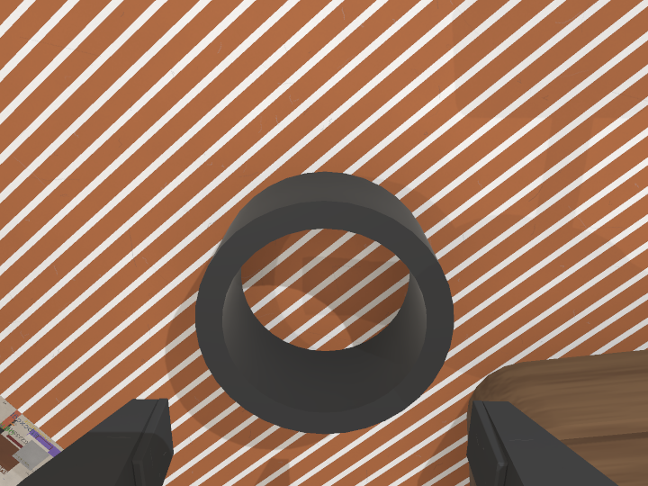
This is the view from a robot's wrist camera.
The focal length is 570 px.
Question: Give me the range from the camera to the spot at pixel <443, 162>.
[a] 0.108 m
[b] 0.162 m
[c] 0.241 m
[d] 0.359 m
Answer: c

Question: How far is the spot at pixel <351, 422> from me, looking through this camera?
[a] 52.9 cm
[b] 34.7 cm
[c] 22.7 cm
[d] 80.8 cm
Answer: c

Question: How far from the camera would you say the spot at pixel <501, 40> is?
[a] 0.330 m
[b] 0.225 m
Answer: b

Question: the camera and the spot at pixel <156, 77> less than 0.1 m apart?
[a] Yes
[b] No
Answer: b

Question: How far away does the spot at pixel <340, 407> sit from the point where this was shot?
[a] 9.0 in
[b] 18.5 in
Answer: a

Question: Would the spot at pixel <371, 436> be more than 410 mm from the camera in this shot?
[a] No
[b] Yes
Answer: a

